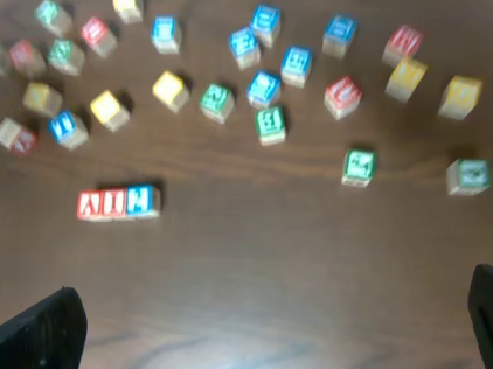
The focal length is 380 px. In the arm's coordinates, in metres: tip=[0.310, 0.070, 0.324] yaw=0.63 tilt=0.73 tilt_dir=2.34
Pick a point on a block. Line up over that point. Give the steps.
Block: pixel (469, 175)
Where the gripper would land: (302, 288)
Gap right in the image ≈ 0.177 m
Gap up in the image ≈ 0.114 m
Image right, in the arm's axes = (cos(yaw), sin(yaw)) = (cos(0.63), sin(0.63)) = (0.808, 0.589)
Image up, in the arm's axes = (-sin(yaw), cos(yaw)) = (-0.589, 0.808)
Move = gap right × image right + gap up × image up = 0.177 × (0.808, 0.589) + 0.114 × (-0.589, 0.808) = (0.076, 0.196) m
Goal = tip + move = (0.310, 0.070) + (0.076, 0.196) = (0.386, 0.266) m
Length of the move = √(0.076² + 0.196²) = 0.210 m
Lined up already (within 0.02 m)? 0.210 ≥ 0.02, so no
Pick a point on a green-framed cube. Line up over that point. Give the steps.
Green-framed cube: pixel (359, 165)
Where the gripper would land: (302, 288)
Gap right in the image ≈ 0.064 m
Gap up in the image ≈ 0.129 m
Image right, in the arm's axes = (cos(yaw), sin(yaw)) = (cos(0.63), sin(0.63)) = (0.808, 0.589)
Image up, in the arm's axes = (-sin(yaw), cos(yaw)) = (-0.589, 0.808)
Move = gap right × image right + gap up × image up = 0.064 × (0.808, 0.589) + 0.129 × (-0.589, 0.808) = (-0.024, 0.142) m
Goal = tip + move = (0.310, 0.070) + (-0.024, 0.142) = (0.286, 0.212) m
Length of the move = √((-0.024)² + 0.142²) = 0.144 m
Lined up already (within 0.02 m)? 0.144 ≥ 0.02, so no
